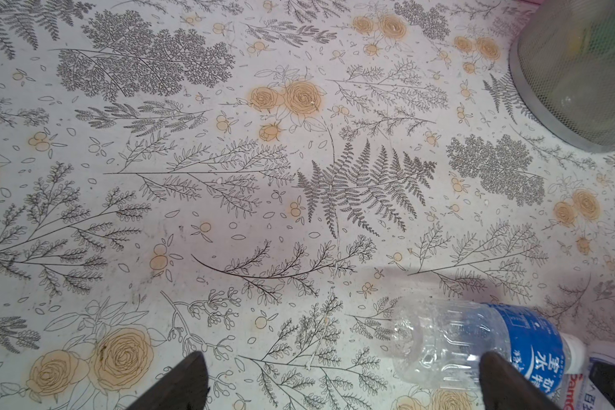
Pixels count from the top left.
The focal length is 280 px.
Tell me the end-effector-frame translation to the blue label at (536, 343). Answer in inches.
right by 5.4, down by 3.5 and forward by 3.0
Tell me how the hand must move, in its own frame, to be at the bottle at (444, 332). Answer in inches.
right by 2.7, down by 3.1 and forward by 3.0
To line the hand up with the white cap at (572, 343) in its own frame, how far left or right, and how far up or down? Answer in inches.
right by 7.3 and down by 4.4
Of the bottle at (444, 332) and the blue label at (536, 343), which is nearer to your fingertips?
bottle
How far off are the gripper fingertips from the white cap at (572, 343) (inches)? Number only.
9.3
